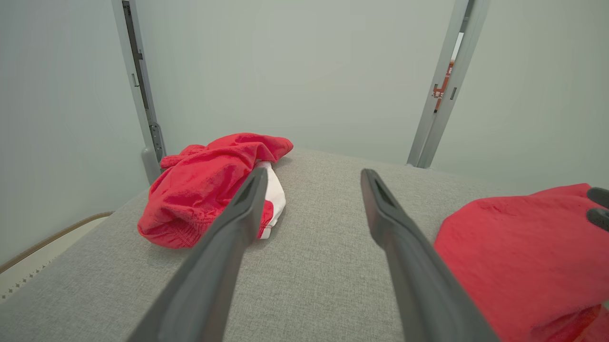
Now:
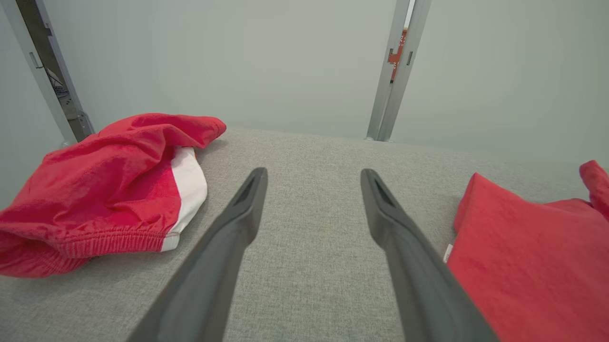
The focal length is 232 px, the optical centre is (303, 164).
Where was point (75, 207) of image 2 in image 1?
[205, 198]
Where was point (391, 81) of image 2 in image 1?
[434, 113]
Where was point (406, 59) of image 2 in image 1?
[449, 94]
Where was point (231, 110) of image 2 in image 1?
[283, 131]
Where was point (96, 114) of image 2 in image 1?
[167, 126]
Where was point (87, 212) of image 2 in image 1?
[209, 203]
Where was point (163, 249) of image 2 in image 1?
[261, 237]
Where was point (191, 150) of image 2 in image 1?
[269, 163]
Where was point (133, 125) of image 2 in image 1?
[236, 141]
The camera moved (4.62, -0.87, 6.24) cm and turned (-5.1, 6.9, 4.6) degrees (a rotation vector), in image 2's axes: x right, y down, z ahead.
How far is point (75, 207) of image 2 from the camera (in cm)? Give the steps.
Same point in image 1: (205, 198)
Lens distortion: too large to triangulate
Estimated depth ~ 17.1 cm
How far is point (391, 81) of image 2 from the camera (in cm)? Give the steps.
Same point in image 1: (434, 113)
Lens distortion: small
With the camera's turn undone = (434, 113) rotated by (5.1, -6.9, -4.6) degrees = (397, 85)
Disparity in x = 397 - 391 = 6 px, too small to triangulate
Estimated depth ~ 65.1 cm
